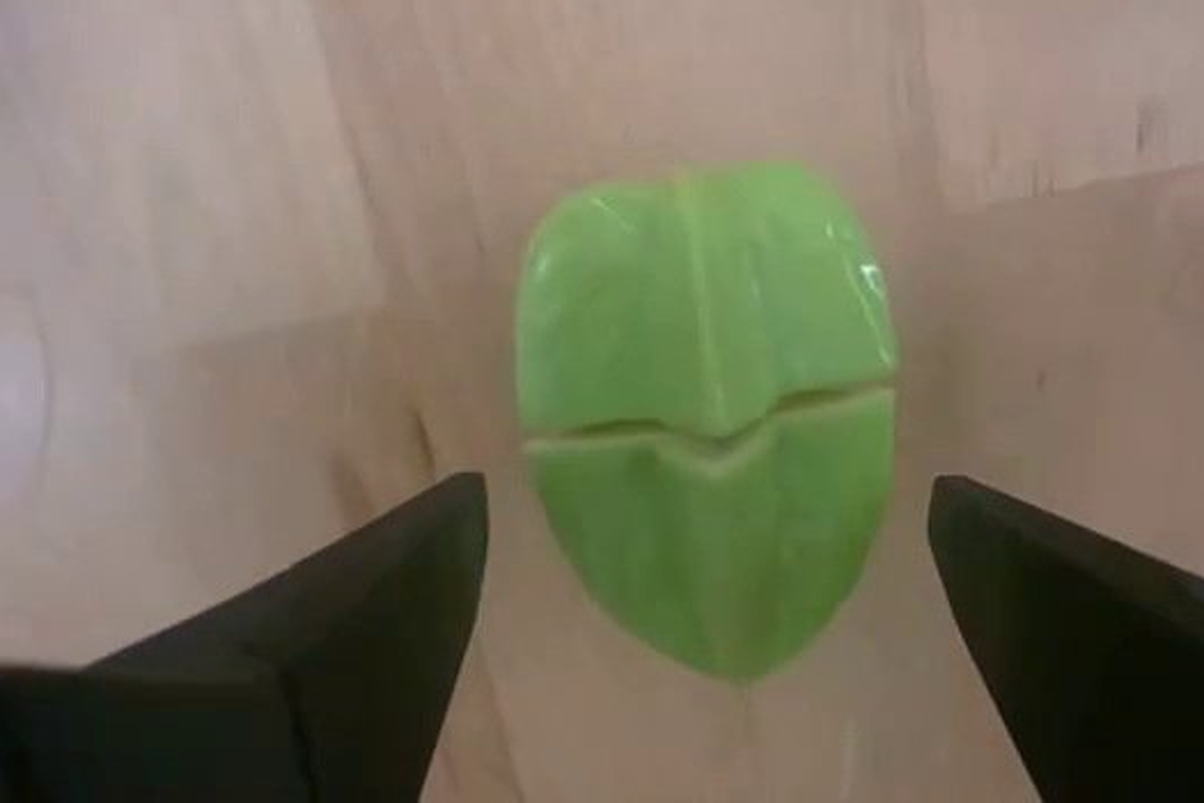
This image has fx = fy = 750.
the glossy ridged light-green toy fruit at x=709, y=345 aperture needed = 4.9cm
the glossy ridged light-green toy fruit at x=709, y=345 real-world length = 6.9cm
lens-to-glossy ridged light-green toy fruit at x=709, y=345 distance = 9.2cm
